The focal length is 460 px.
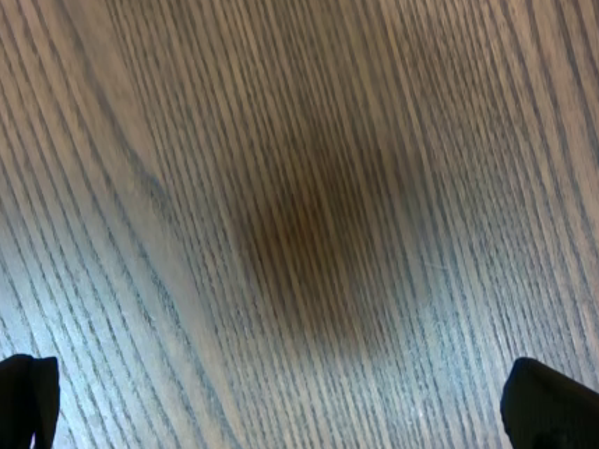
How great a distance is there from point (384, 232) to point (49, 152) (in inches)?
4.69

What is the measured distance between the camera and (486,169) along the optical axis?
156 millimetres

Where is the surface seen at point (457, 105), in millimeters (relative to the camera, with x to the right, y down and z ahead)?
(52, -39, 154)

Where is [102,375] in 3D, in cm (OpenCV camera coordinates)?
(-7.1, 5.5, 15.9)

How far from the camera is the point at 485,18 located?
152 millimetres

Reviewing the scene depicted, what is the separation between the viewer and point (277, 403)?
0.529ft

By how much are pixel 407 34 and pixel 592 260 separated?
3.87 inches

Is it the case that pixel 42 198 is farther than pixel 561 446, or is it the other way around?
pixel 42 198

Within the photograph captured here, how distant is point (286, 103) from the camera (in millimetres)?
152

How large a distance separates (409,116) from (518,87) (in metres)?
0.037

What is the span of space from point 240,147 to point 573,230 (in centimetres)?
11.5

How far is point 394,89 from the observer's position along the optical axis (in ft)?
0.501

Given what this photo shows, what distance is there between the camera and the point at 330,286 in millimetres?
158

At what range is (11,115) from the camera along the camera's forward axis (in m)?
0.150

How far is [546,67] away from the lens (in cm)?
15.4

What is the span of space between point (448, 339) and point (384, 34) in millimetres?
106

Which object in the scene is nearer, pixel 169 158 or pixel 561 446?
pixel 561 446

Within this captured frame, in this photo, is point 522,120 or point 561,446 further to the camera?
point 522,120

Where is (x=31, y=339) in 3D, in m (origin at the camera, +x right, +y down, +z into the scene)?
(-0.098, 0.042, 0.157)

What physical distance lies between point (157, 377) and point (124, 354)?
0.014 m

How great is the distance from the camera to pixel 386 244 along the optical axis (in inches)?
6.19
